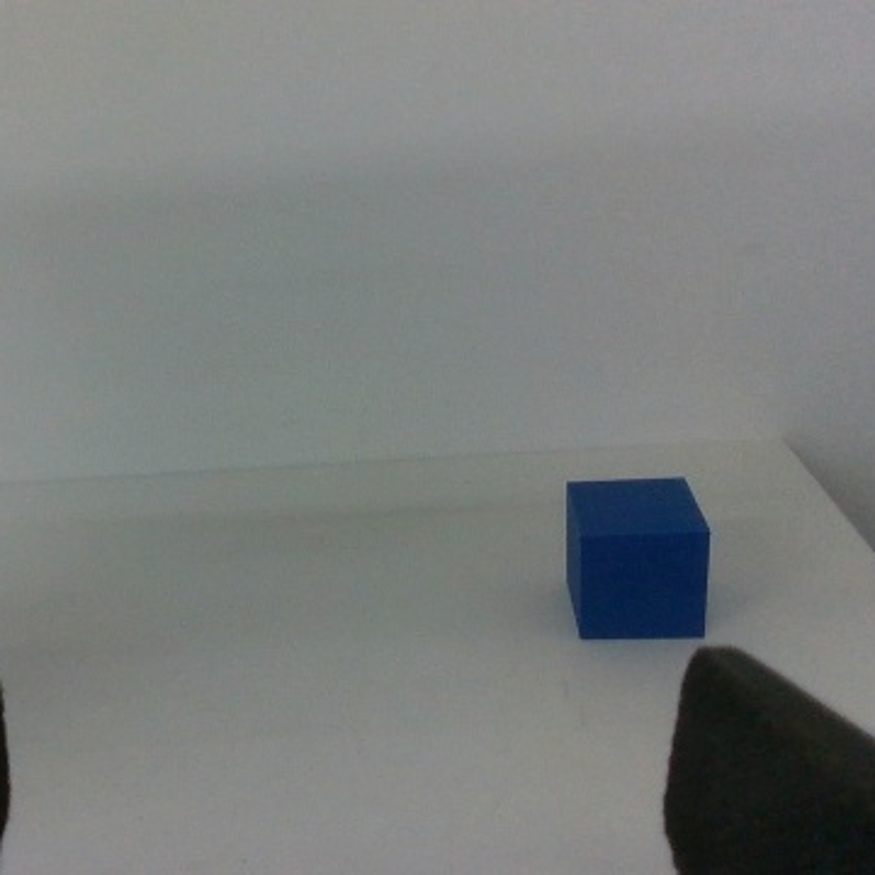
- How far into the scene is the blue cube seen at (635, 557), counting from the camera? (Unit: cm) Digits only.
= 44.6
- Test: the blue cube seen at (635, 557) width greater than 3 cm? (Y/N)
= Y
